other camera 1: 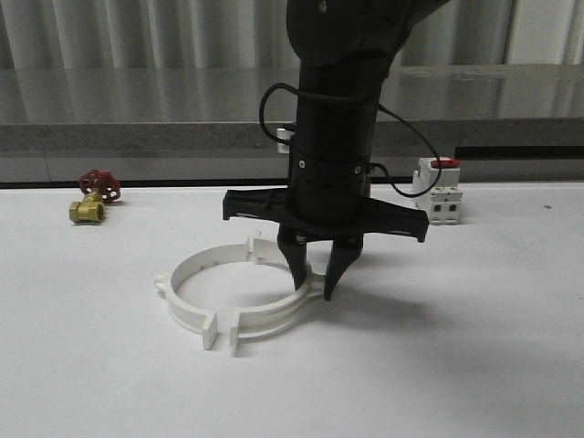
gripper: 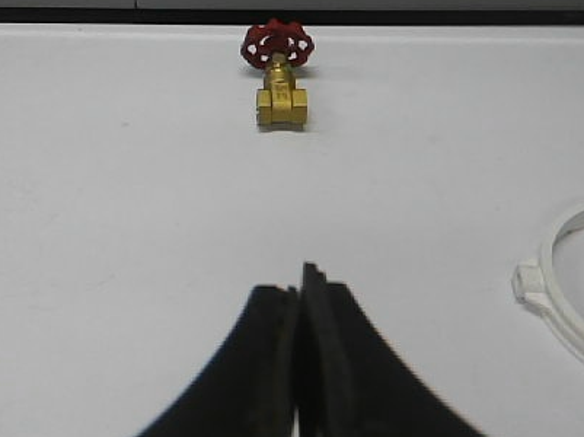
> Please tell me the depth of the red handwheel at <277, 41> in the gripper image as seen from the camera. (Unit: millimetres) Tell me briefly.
505 mm or so.
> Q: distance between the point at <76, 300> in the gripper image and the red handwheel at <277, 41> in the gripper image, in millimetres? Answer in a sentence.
They're about 230 mm apart.
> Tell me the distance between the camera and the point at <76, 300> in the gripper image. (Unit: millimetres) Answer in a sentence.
I'd say 396 mm.
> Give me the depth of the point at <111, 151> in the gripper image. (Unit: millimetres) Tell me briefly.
Depth: 472 mm.
